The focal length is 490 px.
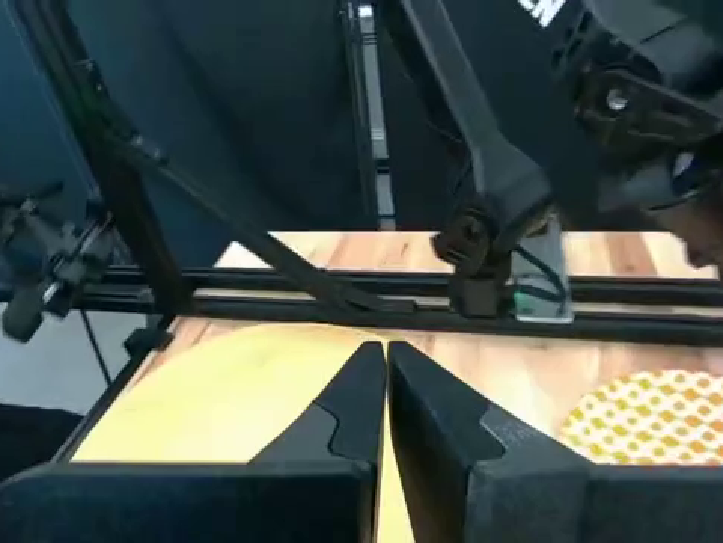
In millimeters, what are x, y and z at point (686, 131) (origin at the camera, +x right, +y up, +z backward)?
(175, 76, -273)

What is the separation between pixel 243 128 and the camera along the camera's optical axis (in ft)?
3.99

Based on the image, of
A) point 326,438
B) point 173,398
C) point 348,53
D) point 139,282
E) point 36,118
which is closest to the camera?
point 326,438

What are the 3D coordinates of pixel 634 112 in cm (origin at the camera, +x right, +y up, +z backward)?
(15.4, 9.0, -28.3)

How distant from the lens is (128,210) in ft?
1.65

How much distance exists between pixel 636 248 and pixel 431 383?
1.890ft

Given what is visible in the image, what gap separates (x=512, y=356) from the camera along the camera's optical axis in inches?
18.42

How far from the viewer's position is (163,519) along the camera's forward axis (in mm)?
34

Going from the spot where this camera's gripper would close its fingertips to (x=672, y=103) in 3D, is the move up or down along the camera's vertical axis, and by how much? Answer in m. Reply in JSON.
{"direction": "up", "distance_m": 0.109}

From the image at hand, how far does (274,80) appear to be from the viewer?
1132 millimetres

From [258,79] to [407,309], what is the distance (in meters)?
0.85

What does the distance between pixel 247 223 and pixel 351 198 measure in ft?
2.63

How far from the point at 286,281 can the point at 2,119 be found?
1322 mm

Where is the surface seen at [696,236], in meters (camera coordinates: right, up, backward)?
(0.198, 0.021, -0.299)

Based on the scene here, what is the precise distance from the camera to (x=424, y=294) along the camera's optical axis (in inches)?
21.48

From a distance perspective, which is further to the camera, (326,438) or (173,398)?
(173,398)

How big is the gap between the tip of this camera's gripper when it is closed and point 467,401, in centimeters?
3.7

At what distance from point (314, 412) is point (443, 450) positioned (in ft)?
0.06

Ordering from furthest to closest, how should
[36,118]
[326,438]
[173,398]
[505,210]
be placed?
1. [36,118]
2. [173,398]
3. [505,210]
4. [326,438]

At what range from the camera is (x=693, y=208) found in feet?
0.94

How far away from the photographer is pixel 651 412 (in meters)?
0.40

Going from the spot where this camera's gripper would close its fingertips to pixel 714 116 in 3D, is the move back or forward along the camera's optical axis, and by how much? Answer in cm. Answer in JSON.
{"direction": "forward", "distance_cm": 14.9}

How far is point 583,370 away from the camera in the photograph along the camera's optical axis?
0.45m

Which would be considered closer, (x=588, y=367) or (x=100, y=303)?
(x=588, y=367)

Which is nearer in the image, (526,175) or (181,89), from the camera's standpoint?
(526,175)

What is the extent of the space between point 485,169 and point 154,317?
42.1 centimetres

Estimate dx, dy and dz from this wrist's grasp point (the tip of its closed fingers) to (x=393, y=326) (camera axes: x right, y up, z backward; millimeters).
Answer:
(29, -39, -409)
